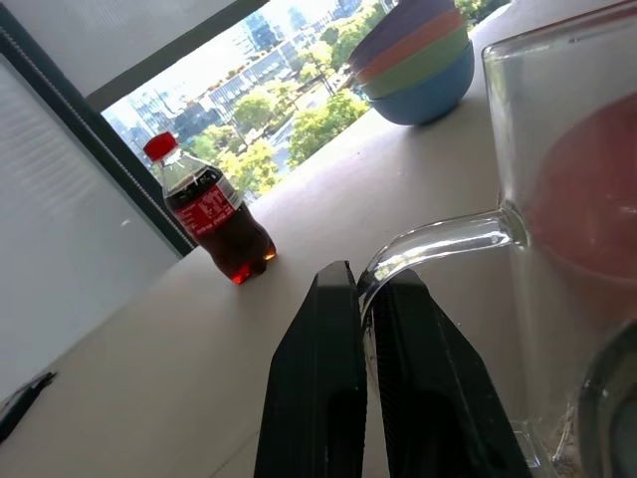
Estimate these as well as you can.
(1) Determine whether pixel column 417, row 326 or pixel column 431, row 129 is closer to the camera. Return JSON.
Solution: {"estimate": "pixel column 417, row 326"}
(2) So how far away from us is pixel column 260, row 283 in this picture in cm? Return JSON.
Solution: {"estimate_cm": 36.2}
(3) Which one is more distant from the lens: pixel column 33, row 382 or pixel column 449, row 323? Return JSON.
Solution: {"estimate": "pixel column 33, row 382"}
(4) How far would I have to move to get from pixel column 260, row 283 to pixel column 430, row 176 in a straight line in cm? Return JSON.
Solution: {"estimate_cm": 17.8}
